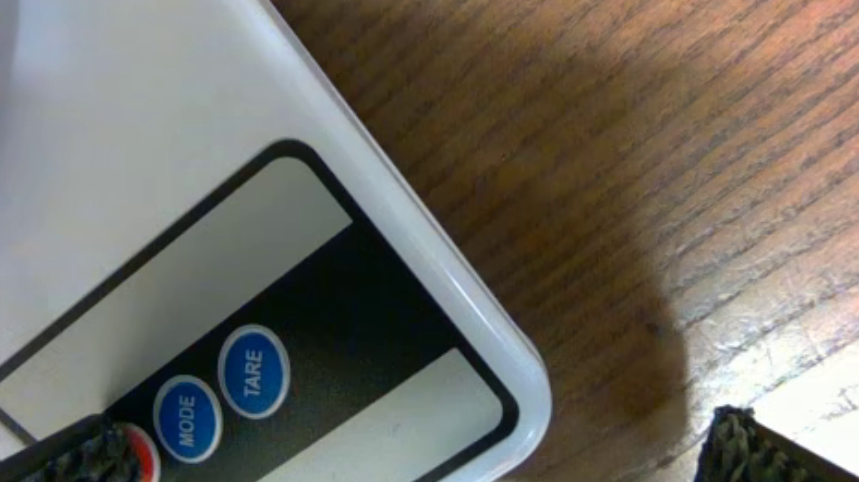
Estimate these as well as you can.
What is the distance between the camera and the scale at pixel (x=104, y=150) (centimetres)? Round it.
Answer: 8 centimeters
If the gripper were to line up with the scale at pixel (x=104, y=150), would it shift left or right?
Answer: Left
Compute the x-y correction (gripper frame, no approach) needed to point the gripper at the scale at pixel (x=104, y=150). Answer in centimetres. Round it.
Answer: Left by 4 centimeters; up by 5 centimeters
